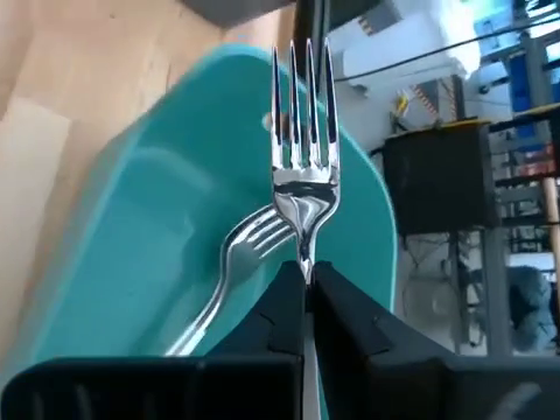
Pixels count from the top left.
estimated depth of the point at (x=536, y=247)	2462 millimeters
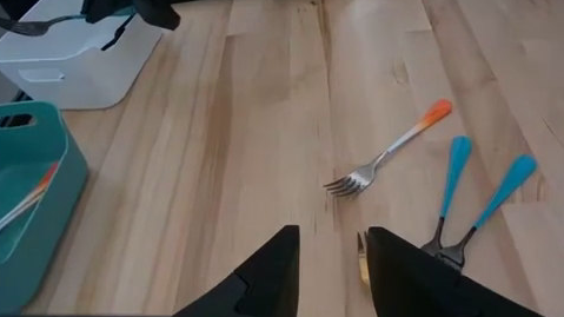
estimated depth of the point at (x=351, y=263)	305 millimeters
